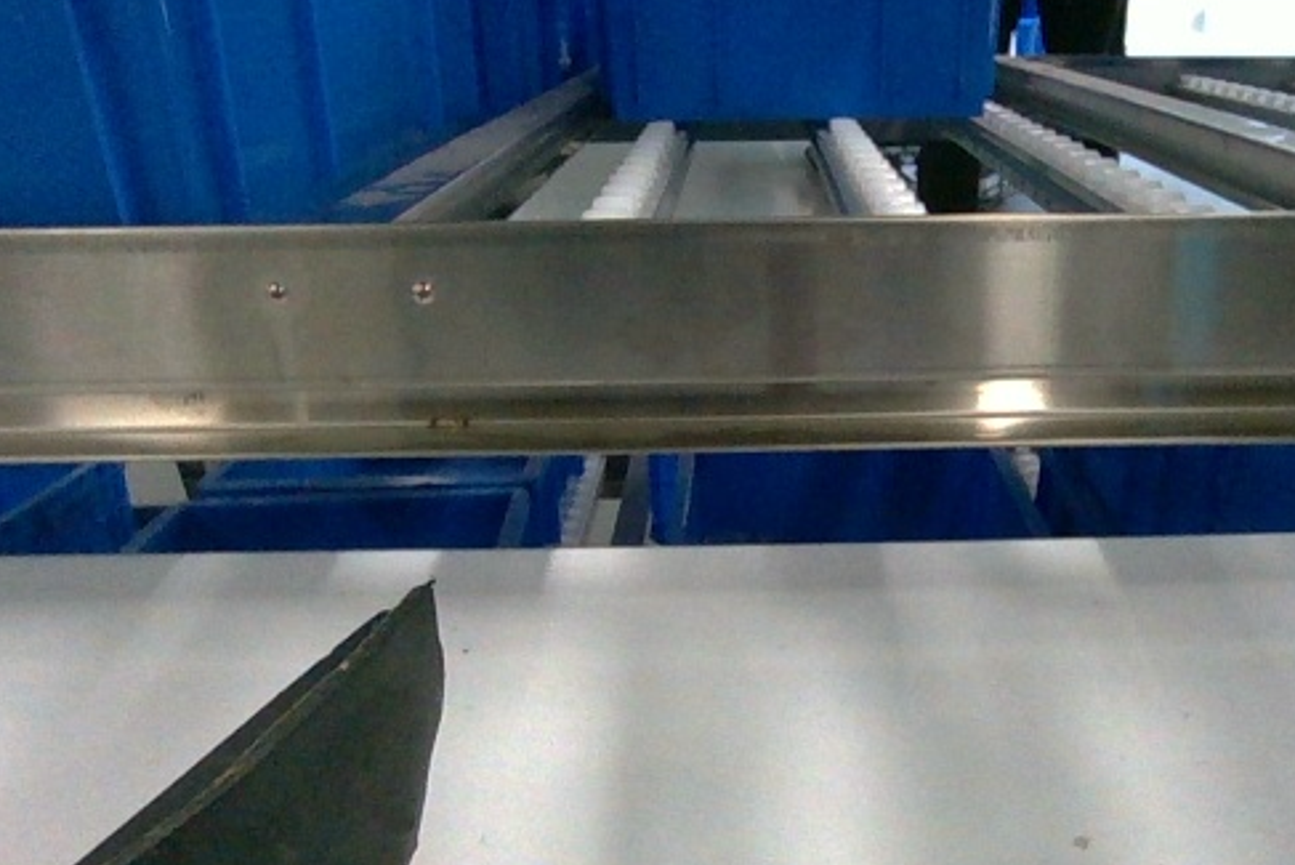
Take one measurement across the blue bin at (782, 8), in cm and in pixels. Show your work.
Real span ~ 32.2 cm
Opposite edges: (597, 10), (996, 6)
Span in pixels = sqrt((996 - 597)**2 + (10 - 6)**2) = 399 px
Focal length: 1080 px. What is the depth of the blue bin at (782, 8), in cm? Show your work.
Distance from the camera = focal length * real span / span in pixels = 1080 * 32.2 / 399 = 87.2 cm
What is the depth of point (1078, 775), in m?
0.40
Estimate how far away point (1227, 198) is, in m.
0.68
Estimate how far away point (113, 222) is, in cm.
41.6
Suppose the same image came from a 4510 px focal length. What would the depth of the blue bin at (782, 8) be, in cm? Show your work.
Distance from the camera = focal length * real span / span in pixels = 4510 * 32.2 / 399 = 364.0 cm
